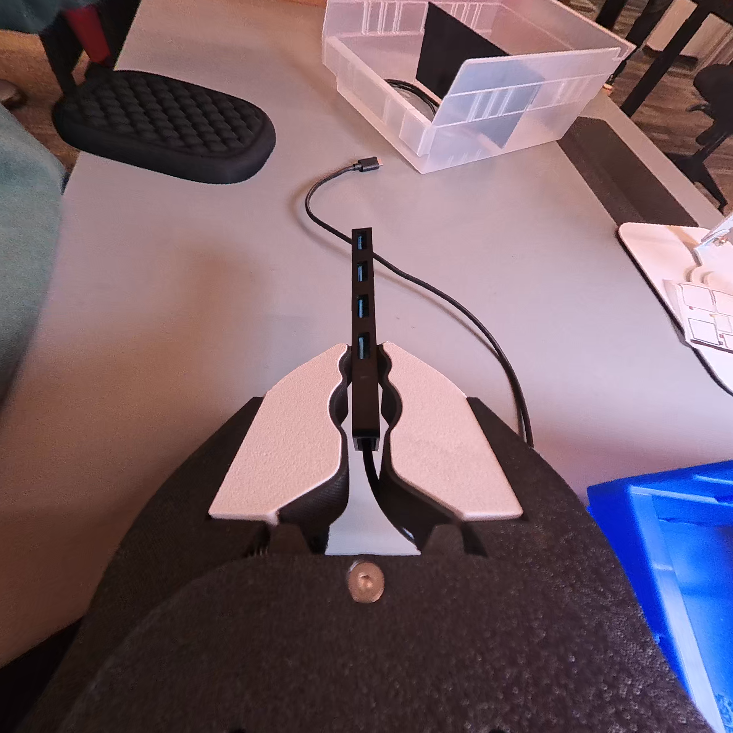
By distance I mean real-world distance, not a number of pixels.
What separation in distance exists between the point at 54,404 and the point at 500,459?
0.24 meters

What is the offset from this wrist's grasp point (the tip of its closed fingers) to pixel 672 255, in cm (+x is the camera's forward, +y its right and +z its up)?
(20.2, 34.5, 11.6)

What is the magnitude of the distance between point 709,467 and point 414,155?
0.35 metres

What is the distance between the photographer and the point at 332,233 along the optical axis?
0.917ft

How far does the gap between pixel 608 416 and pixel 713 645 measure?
5.37 inches

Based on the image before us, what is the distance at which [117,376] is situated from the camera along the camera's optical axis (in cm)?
19.1

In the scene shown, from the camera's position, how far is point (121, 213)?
249mm

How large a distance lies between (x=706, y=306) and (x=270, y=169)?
1.489 ft

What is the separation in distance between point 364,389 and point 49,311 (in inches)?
8.97

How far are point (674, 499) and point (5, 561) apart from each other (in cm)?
33.4

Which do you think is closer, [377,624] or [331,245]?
[377,624]

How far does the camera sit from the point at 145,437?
17.8 centimetres

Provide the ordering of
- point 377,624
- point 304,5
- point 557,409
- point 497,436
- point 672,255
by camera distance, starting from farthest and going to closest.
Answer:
point 304,5, point 672,255, point 557,409, point 497,436, point 377,624

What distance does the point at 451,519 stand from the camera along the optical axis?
0.06m

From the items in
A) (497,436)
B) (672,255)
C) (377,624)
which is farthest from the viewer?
(672,255)

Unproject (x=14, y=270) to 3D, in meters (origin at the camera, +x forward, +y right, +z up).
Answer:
(0.188, -0.215, 0.058)

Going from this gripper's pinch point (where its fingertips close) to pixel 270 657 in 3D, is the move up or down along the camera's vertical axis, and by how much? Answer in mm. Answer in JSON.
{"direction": "down", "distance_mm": 48}

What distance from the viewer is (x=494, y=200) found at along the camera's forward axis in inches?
13.63

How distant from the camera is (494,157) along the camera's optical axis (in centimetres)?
39.0

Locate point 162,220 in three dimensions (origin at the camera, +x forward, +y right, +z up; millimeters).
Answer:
(254, -168, 120)

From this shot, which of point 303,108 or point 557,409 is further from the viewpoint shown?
point 303,108

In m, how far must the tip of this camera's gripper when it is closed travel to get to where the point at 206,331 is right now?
0.13

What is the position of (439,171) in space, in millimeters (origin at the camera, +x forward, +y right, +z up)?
(356, 85, 226)

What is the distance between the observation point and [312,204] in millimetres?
293

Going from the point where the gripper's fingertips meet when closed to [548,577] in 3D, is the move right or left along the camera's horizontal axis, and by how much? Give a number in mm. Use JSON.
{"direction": "right", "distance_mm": 32}

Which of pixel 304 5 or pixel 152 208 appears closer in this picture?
pixel 152 208

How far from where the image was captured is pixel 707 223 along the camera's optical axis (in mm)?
403
